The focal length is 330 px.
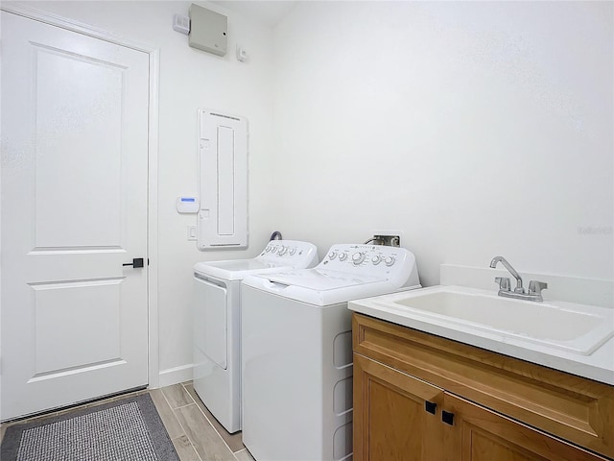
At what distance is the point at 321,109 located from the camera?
2365mm

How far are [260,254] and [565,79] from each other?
6.69 ft

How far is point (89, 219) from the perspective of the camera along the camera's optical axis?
2.10 meters

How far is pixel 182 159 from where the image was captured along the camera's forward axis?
7.95ft

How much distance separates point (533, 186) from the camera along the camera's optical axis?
1290 mm

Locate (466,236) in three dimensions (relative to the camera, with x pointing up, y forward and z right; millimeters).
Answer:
(-29, 1509, 733)

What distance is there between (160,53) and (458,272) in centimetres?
241

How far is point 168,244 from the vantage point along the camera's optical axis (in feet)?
7.76

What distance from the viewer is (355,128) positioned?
82.0 inches

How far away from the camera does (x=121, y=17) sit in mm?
2201

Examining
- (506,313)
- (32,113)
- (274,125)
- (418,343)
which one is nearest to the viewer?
(418,343)

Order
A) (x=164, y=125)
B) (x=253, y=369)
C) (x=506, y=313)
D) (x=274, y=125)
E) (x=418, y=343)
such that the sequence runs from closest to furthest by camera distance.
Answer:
(x=418, y=343)
(x=506, y=313)
(x=253, y=369)
(x=164, y=125)
(x=274, y=125)

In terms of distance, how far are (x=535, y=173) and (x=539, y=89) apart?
0.32m

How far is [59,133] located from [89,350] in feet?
4.45

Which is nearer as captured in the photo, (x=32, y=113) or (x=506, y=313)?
(x=506, y=313)

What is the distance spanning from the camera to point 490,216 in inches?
56.0

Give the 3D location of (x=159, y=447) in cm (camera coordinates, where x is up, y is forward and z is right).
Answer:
(-110, 167, -75)

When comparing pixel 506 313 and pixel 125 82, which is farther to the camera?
pixel 125 82

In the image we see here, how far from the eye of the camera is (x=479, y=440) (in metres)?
0.83

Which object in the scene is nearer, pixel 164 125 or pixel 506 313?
pixel 506 313

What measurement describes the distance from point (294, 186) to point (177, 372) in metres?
1.63

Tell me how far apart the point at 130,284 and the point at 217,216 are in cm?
76

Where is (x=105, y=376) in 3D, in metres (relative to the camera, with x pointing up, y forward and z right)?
(-0.95, 2.14, -1.31)
